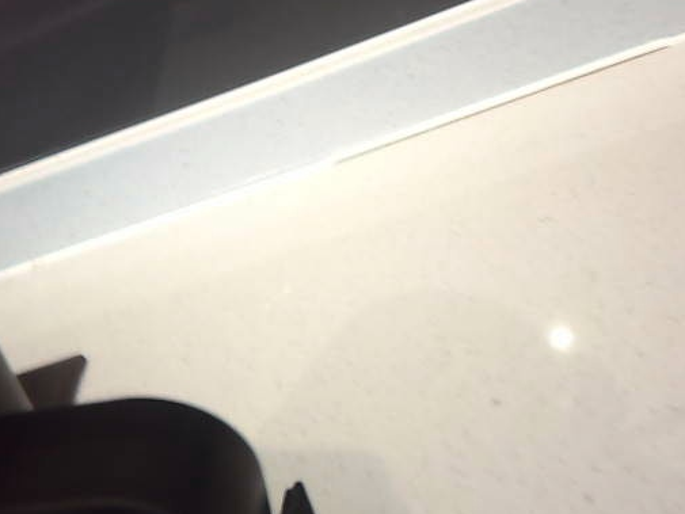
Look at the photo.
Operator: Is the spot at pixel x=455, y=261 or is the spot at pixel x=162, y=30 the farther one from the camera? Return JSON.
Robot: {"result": "spot at pixel x=162, y=30"}
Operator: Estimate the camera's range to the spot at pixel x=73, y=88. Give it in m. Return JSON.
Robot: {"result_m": 0.342}
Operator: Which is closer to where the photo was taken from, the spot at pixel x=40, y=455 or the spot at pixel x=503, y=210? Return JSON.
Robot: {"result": "spot at pixel x=40, y=455"}
